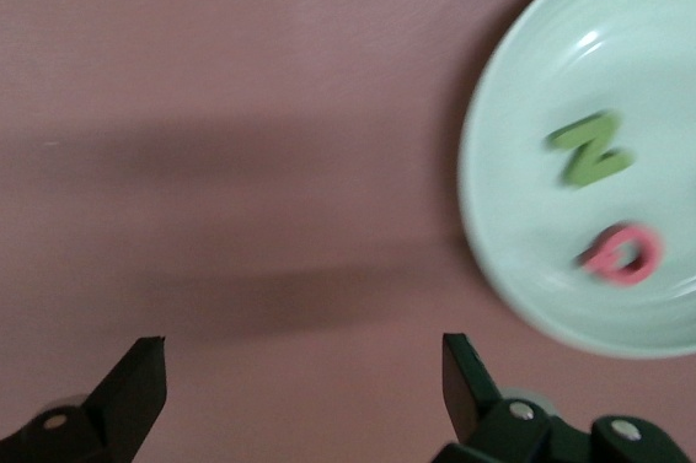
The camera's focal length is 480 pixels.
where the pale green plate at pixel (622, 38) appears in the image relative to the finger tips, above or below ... above
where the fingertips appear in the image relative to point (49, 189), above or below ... below
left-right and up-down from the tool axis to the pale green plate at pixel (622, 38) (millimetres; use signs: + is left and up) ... (-148, +114)
